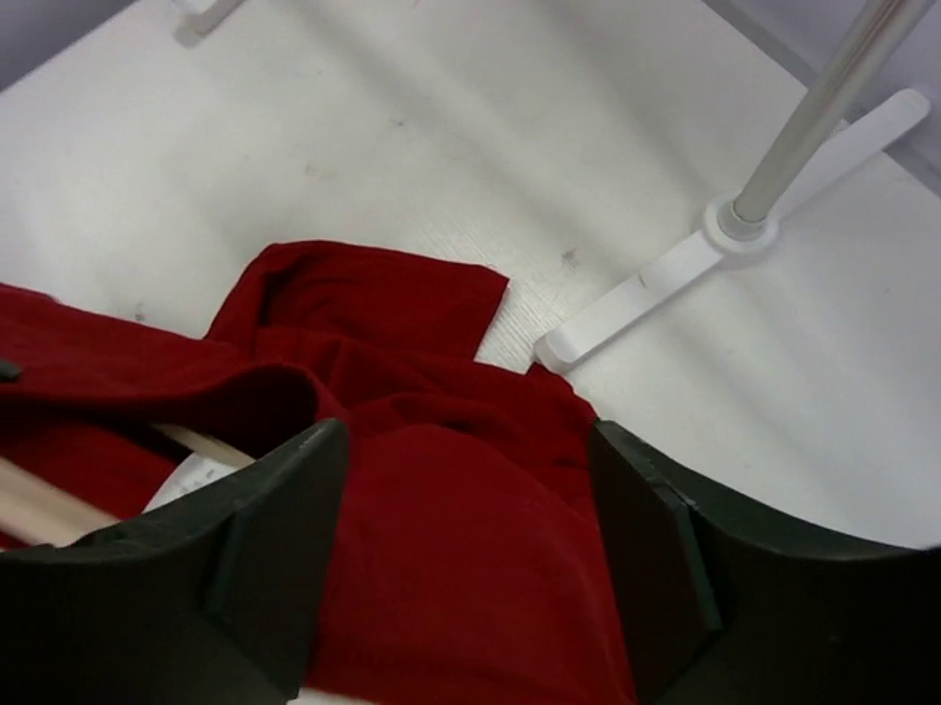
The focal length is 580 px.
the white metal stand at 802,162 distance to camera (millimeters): 349
